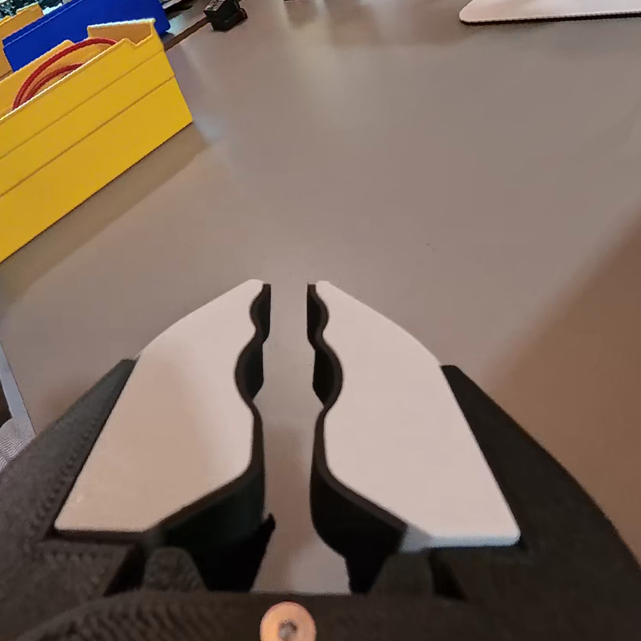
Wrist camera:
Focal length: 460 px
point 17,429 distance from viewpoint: 37.6 centimeters
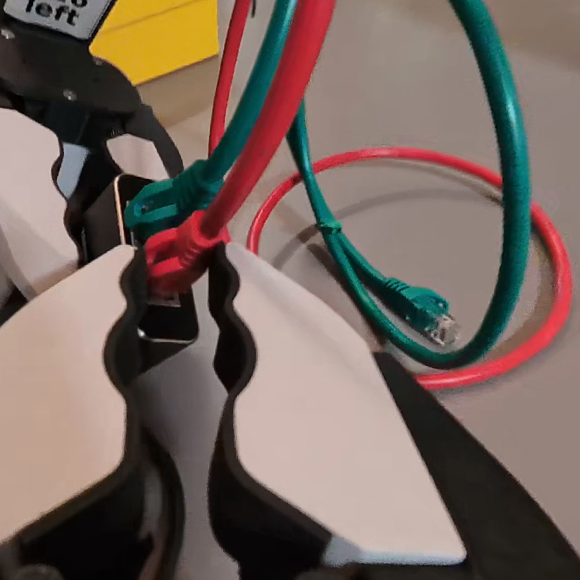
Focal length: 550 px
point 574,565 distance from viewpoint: 7.2 centimeters
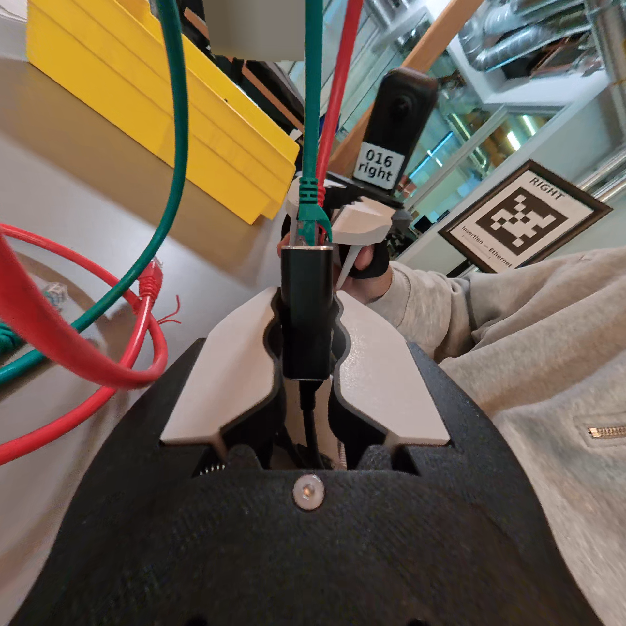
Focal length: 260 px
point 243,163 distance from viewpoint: 31.9 centimeters
